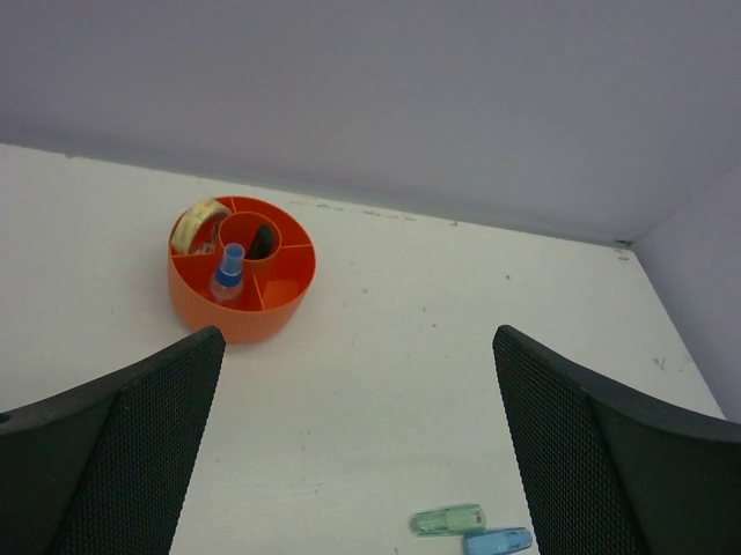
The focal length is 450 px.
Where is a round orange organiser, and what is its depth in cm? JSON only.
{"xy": [271, 271], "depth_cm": 47.8}
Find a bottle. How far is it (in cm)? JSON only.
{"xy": [227, 283], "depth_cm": 40.5}
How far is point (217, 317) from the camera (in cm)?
43.3
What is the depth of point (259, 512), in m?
0.421
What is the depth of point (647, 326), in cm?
81.2
